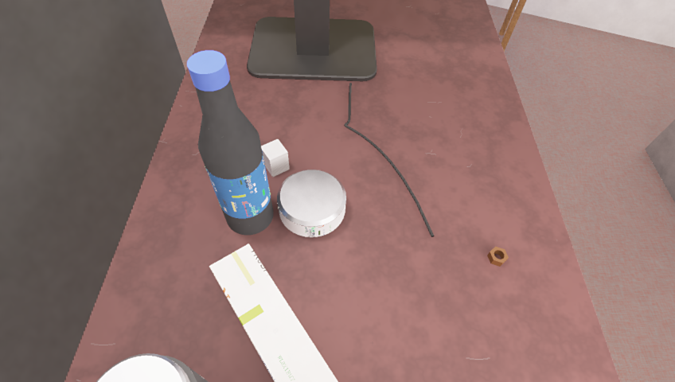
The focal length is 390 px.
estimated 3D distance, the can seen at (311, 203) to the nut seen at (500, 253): 23.7 cm
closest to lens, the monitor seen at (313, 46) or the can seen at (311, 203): The can
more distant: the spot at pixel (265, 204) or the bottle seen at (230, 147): The spot at pixel (265, 204)
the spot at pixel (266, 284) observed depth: 40.6 cm
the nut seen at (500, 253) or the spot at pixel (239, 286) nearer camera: The spot at pixel (239, 286)
